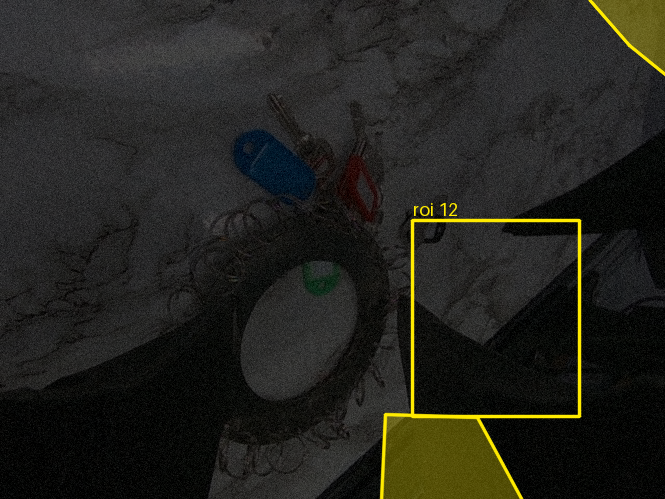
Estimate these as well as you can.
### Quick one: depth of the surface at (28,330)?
Approx. 148mm

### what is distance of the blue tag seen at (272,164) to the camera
Approx. 195mm

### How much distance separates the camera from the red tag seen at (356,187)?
Approx. 220mm

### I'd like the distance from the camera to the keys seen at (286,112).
Approx. 198mm

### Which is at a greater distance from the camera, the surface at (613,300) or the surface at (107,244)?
The surface at (613,300)

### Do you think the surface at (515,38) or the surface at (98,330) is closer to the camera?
The surface at (98,330)

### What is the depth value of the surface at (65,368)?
Approx. 159mm

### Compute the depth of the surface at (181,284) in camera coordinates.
Approx. 183mm

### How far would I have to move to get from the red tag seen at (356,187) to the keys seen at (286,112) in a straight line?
Approx. 53mm

